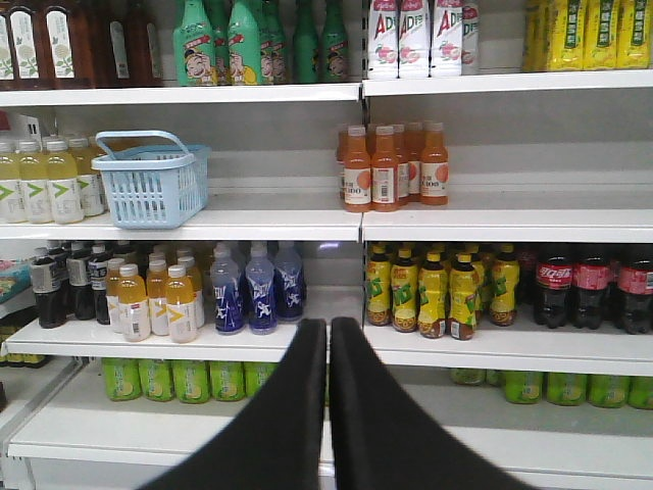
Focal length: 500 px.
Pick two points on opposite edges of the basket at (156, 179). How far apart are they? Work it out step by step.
Real size: about 25.2 cm
Opposite edges: (102, 179), (207, 179)
Apparent size = 207 - 102 = 105 px
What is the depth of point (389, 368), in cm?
150.6
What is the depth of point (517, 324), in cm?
124.3
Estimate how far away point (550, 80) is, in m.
0.940
